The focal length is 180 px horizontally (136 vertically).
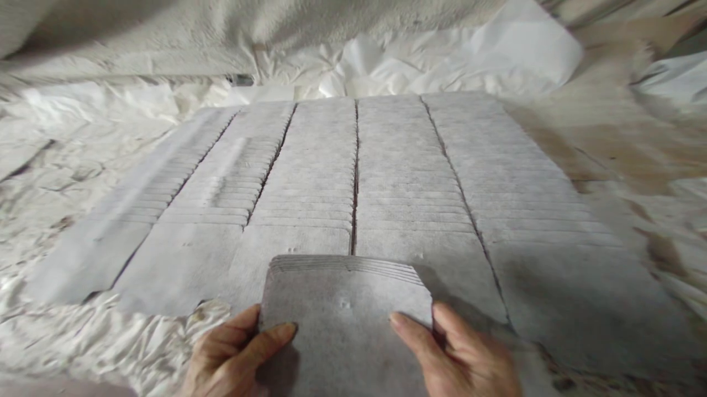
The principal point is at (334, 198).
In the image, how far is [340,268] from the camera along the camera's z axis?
19.5cm

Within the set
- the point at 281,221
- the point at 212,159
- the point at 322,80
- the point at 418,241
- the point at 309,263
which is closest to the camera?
the point at 309,263

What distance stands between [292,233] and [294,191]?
0.315 feet

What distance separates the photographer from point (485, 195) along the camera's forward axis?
0.268 metres

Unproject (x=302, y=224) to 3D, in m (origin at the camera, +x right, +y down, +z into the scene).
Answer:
(-0.048, 0.052, 0.266)

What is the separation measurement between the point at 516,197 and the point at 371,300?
0.281 m

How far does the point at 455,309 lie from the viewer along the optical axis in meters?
0.195

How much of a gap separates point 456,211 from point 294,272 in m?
0.241

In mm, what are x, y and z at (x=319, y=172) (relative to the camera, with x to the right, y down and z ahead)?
(-27, -66, 325)

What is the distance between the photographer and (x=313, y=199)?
0.952 ft

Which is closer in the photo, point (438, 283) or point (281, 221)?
point (438, 283)

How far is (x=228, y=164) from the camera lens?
0.358m

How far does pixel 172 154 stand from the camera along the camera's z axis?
403 mm

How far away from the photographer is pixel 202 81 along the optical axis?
576 millimetres

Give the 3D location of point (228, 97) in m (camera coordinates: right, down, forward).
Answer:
(-0.335, -0.430, 0.562)

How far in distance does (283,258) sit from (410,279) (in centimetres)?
12.9

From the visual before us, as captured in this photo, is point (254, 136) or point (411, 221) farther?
point (254, 136)

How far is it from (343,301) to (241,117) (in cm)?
57.9

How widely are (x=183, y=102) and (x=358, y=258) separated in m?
0.848

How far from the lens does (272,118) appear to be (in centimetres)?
45.4

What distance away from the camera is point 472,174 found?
0.965 feet

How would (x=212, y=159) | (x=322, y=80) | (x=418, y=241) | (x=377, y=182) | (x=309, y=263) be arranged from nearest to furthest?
1. (x=309, y=263)
2. (x=418, y=241)
3. (x=377, y=182)
4. (x=212, y=159)
5. (x=322, y=80)

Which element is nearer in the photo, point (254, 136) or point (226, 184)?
point (226, 184)
